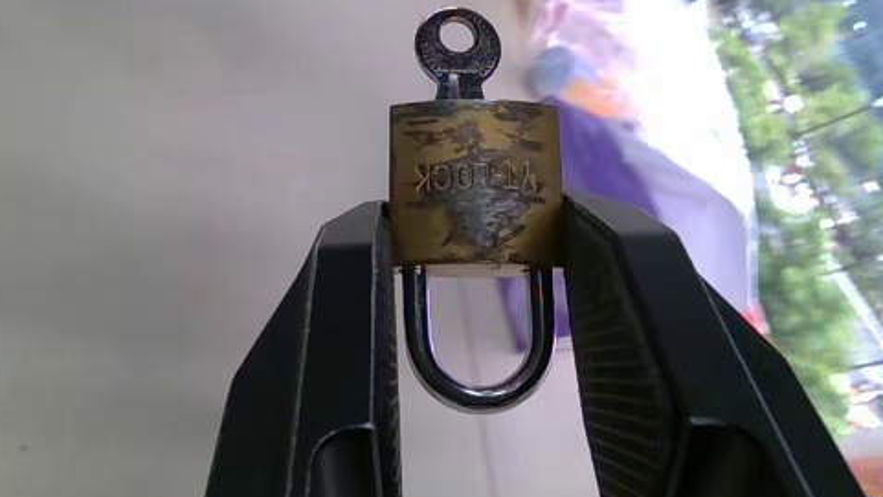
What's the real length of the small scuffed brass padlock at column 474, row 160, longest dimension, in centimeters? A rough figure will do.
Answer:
6 cm.
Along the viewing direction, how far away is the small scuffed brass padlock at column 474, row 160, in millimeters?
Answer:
The camera is 100 mm from the small scuffed brass padlock at column 474, row 160.
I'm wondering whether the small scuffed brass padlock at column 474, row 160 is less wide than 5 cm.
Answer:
yes
